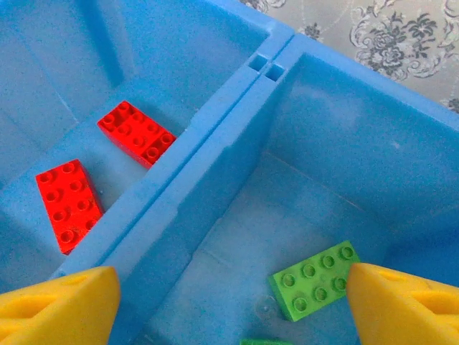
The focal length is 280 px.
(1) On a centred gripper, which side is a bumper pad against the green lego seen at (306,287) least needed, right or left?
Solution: Left.
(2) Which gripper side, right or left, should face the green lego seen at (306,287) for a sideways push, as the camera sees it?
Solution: Right.
